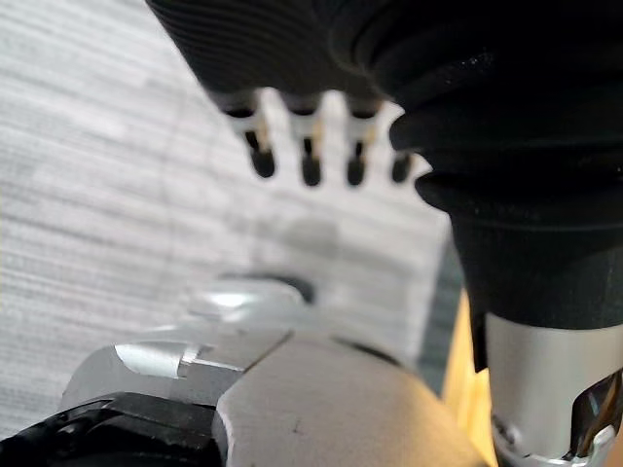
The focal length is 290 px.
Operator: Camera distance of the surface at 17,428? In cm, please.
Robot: Approx. 44.5 centimeters.
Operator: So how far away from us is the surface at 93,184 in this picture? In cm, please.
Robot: Approx. 48.9 centimeters.
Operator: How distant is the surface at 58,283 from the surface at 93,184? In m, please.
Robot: Approx. 0.168 meters.
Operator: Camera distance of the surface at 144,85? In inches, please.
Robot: Approx. 20.3 inches.
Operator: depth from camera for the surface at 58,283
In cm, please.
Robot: Approx. 47.0 centimeters.
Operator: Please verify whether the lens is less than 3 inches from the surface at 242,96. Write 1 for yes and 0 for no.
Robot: 0
